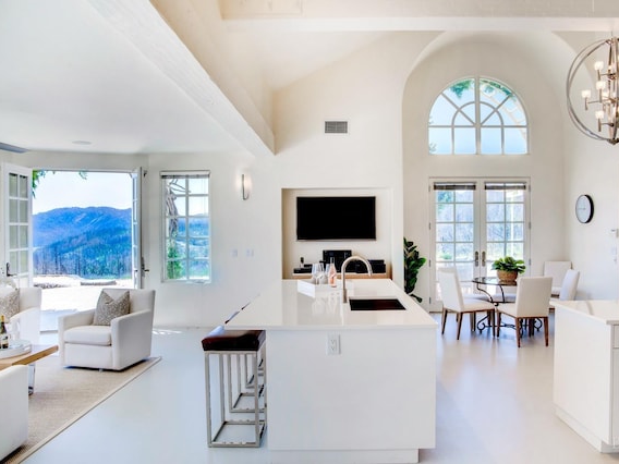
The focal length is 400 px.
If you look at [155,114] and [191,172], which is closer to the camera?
[155,114]

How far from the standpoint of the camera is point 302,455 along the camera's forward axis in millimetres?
2308

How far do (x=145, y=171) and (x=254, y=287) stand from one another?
2.35m

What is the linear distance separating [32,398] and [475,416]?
358cm

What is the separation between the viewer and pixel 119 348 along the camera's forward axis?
397 cm

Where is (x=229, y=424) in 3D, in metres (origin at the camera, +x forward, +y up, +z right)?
(2.84, -1.36, -0.56)

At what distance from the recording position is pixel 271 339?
7.57 feet

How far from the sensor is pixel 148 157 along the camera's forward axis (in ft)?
19.7

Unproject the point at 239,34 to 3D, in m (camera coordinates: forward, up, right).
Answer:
(3.46, 1.70, -0.60)

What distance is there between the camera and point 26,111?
3931 millimetres

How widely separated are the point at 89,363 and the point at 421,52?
553cm

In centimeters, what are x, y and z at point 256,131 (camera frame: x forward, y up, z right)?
(420, 106, -55)

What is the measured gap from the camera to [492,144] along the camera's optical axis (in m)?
6.42

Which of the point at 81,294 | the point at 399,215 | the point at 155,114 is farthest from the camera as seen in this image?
the point at 81,294

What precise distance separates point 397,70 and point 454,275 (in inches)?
114

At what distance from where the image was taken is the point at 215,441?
259 cm

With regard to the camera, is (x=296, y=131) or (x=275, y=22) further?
(x=296, y=131)

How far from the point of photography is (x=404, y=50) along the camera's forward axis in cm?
545

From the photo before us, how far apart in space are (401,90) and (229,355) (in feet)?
14.1

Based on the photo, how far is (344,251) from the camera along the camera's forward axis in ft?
18.8

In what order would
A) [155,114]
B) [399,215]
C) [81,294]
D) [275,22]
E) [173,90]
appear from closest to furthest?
[275,22] → [173,90] → [155,114] → [399,215] → [81,294]

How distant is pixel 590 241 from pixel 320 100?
4396 mm

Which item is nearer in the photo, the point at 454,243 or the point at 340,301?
the point at 340,301
